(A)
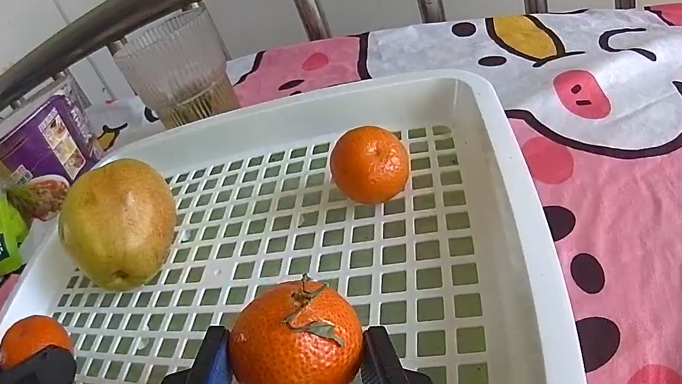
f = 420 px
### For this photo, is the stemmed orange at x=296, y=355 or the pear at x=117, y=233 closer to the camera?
In this photo, of the stemmed orange at x=296, y=355 and the pear at x=117, y=233, the one closer to the camera is the stemmed orange.

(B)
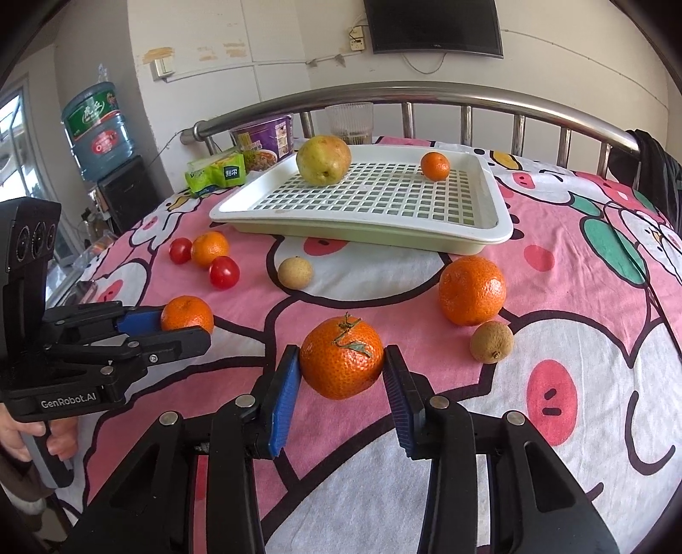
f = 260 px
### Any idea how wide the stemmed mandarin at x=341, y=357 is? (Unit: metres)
Side to side, the width of the stemmed mandarin at x=341, y=357 is about 0.036 m.

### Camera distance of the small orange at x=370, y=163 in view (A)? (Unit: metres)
Along the camera's viewing axis, the small orange at x=370, y=163 in view (A) is 0.190 m out.

